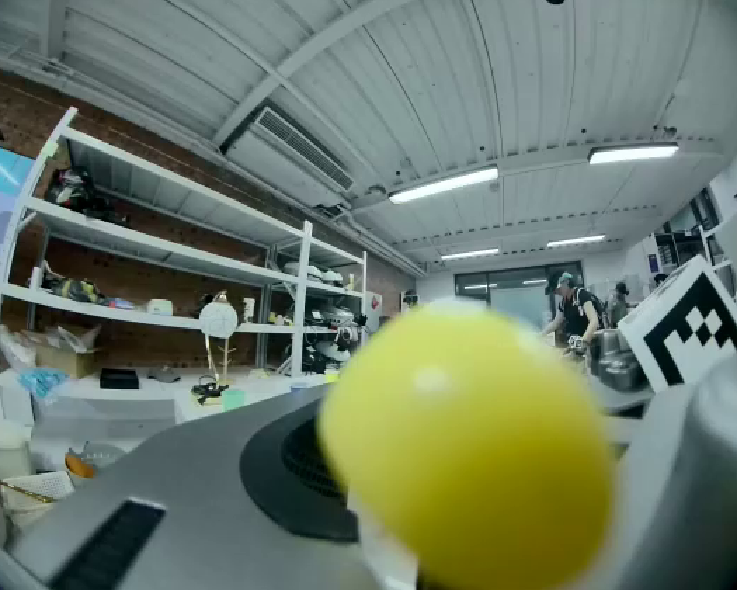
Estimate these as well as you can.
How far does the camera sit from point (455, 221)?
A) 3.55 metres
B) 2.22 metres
A
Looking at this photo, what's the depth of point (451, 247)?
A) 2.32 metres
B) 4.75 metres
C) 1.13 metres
B
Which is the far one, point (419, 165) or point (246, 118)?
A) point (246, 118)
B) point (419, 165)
B
